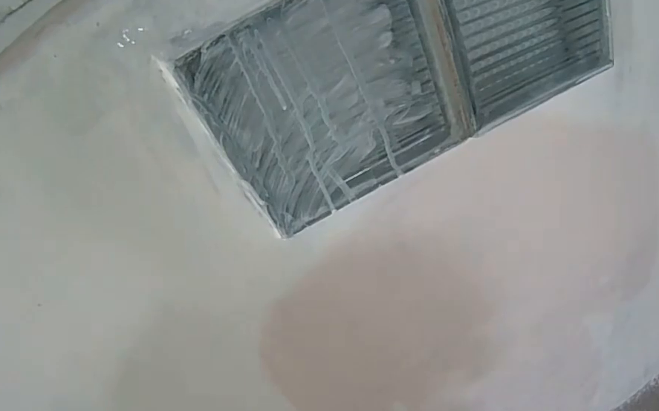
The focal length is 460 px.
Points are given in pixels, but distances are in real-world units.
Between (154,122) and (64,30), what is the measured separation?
3.82 inches

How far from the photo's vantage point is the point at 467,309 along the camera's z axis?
0.557 metres

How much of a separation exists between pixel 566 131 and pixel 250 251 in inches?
13.54

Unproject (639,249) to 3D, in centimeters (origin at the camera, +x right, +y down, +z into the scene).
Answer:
(54.6, 6.7, 67.2)

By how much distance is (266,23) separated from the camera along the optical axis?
29.1 centimetres

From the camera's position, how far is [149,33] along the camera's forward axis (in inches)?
10.78

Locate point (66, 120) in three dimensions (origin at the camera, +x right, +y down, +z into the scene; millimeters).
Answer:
(-190, -64, 286)

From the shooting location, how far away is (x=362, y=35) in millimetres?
317

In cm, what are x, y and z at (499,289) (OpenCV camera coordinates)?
(21.8, 10.7, 55.5)

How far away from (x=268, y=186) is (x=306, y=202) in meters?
0.038

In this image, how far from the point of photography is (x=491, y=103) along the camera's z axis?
1.250 ft

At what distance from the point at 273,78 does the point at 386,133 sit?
106 mm

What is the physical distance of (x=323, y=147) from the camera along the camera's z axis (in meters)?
0.358

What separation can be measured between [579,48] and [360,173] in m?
0.245

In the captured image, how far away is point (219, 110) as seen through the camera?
31.6cm

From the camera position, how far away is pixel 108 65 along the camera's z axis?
0.278 metres

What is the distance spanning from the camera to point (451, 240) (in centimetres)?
47.1

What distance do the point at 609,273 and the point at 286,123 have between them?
25.04 inches
